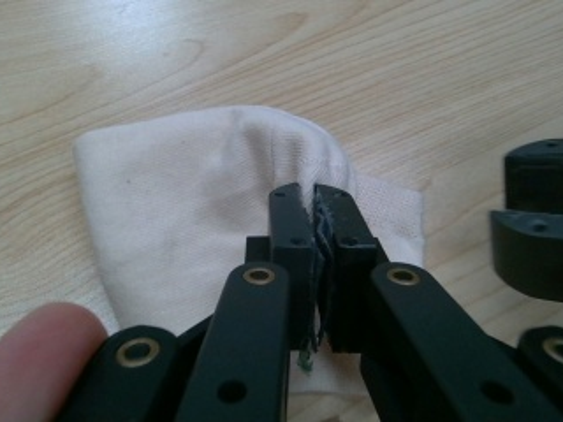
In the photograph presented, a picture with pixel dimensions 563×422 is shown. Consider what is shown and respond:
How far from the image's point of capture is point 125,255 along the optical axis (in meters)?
0.097

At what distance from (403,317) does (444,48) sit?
158mm

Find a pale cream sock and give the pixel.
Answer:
(187, 203)

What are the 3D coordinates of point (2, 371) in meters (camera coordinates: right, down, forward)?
(-0.035, 0.020, 0.046)

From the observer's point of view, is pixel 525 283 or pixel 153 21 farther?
pixel 153 21

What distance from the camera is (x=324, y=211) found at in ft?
0.303

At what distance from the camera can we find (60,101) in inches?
5.19

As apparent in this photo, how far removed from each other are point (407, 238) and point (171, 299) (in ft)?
0.230

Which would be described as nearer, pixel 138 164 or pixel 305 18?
pixel 138 164

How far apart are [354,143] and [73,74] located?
10.7 cm

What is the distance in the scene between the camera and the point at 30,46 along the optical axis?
140 millimetres

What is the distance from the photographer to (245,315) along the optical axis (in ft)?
0.204

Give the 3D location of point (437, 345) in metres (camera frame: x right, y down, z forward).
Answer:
(0.023, 0.020, 0.056)

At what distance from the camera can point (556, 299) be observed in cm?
9.6

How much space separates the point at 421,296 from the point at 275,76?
0.113 metres

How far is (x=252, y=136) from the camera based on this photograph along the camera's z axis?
0.364 ft

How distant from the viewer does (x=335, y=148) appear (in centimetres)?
11.8
